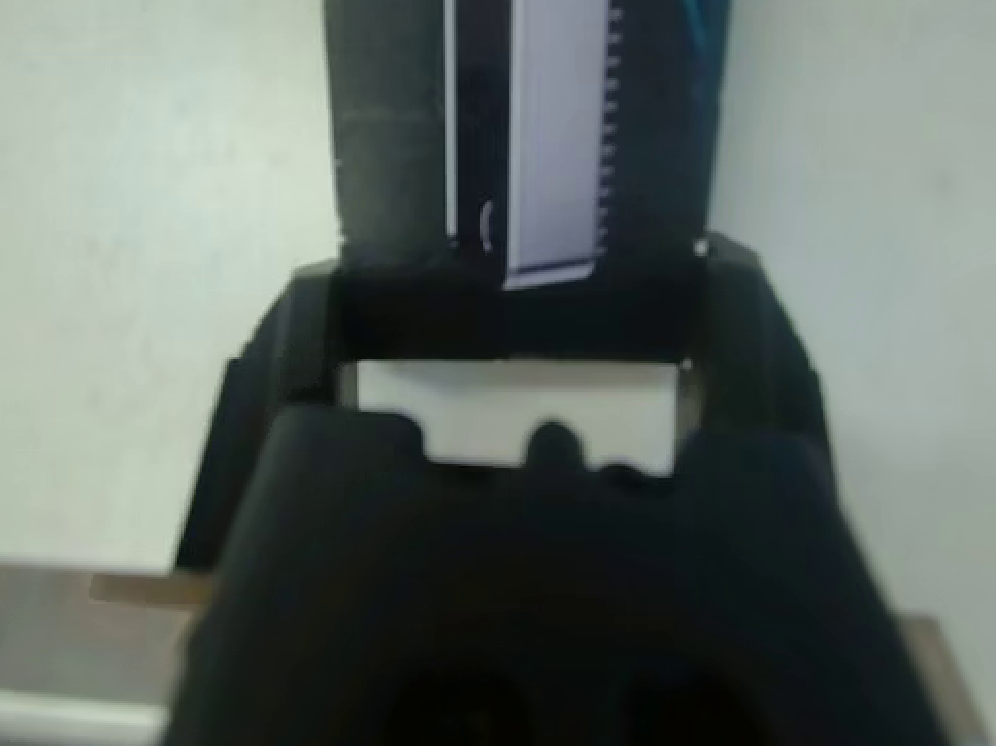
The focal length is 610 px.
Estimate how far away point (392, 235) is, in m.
0.095
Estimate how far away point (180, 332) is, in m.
0.133
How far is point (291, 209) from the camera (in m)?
0.133
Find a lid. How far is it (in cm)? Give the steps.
Position in the image: (543, 42)
Opposite edges: (328, 54), (722, 54)
Span in pixels = 722 − 328 = 394 px
Real span ≈ 5.7 cm
Distance from the camera = focal length × real span ÷ span in pixels = 610 × 5.7 ÷ 394 = 8.8 cm
